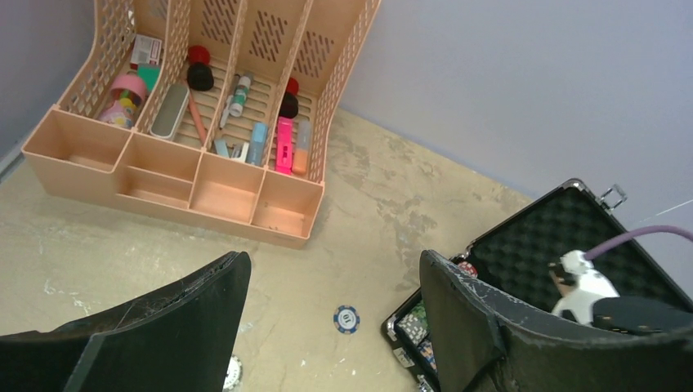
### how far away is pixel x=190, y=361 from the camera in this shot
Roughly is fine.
9 cm

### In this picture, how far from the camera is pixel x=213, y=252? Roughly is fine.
47 cm

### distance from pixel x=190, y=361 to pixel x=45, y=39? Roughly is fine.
57 cm

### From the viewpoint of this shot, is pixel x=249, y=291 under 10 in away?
No

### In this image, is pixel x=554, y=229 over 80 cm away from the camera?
No

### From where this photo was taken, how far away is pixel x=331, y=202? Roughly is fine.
59 cm

